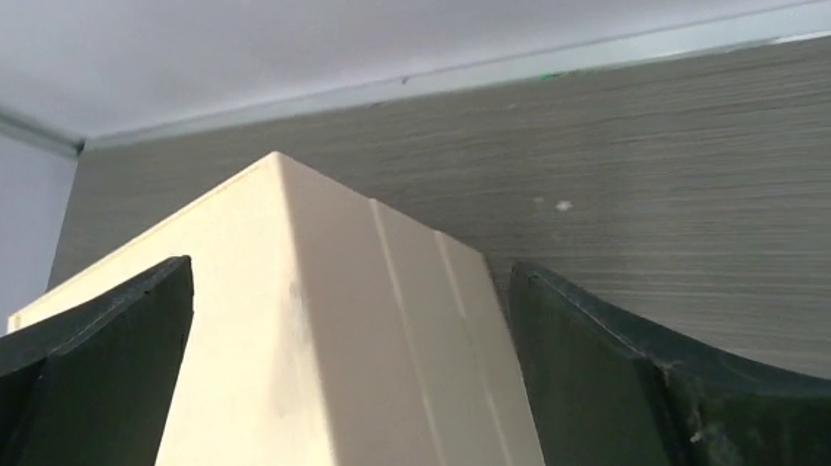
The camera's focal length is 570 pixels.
The separation between the fingertips and the chest at (x=336, y=357) measures 8.9 cm.
